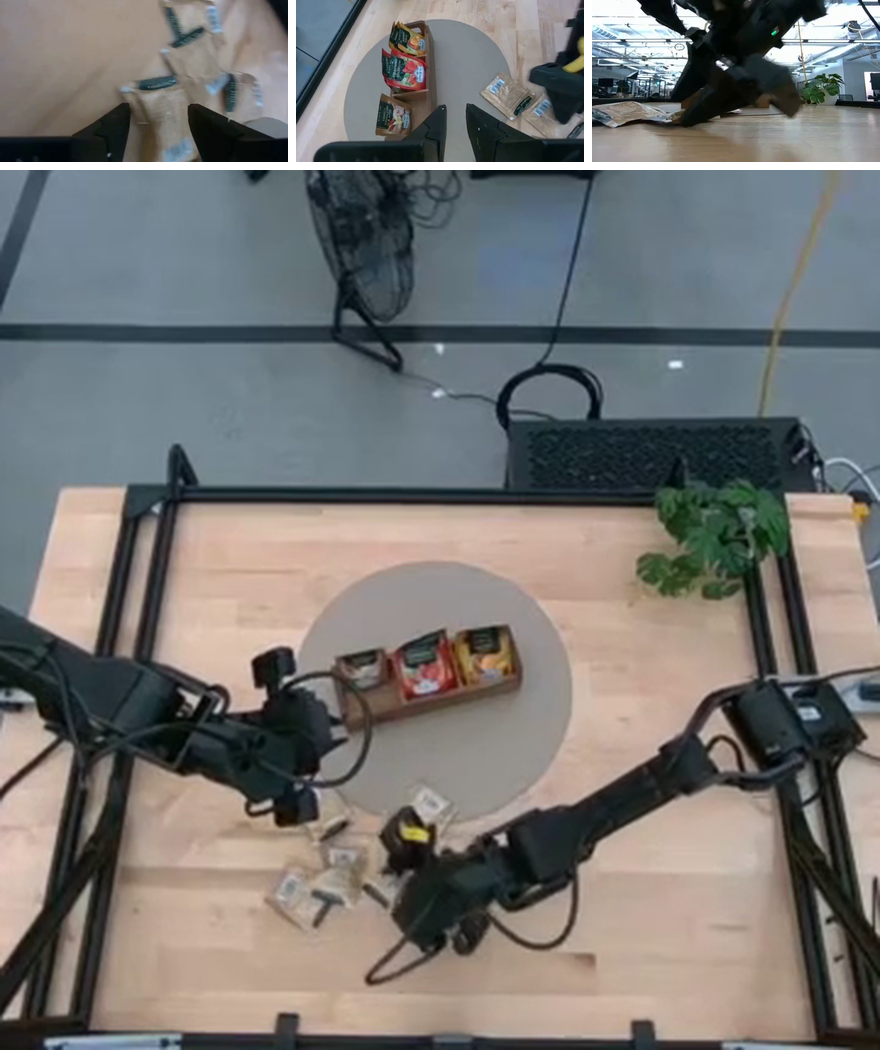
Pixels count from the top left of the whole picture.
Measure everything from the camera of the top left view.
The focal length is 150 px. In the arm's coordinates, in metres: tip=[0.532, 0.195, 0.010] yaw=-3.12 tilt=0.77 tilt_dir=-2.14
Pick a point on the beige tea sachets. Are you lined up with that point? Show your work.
Beige tea sachets: pixel (166, 105)
Going straight down, the gripper lands at: (158, 106)
Offset right in the image ≈ 0.005 m
Offset up in the image ≈ 0.001 m
Image right, in the arm's axes = (cos(yaw), sin(yaw)) = (cos(-3.12), sin(-3.12)) = (-1.000, -0.022)
Image up, in the arm's axes = (-sin(yaw), cos(yaw)) = (0.022, -1.000)
Move = offset right · image right + offset up · image up = 0.005 · (-1.000, -0.022) + 0.001 · (0.022, -1.000) = (-0.005, -0.001) m
Goal = tip + move = (0.532, 0.195) + (-0.005, -0.001) = (0.527, 0.194) m
Distance to move = √((-0.005)² + (-0.001)²) = 0.005 m
Lined up (within 0.02 m)? 0.005 < 0.02, so yes
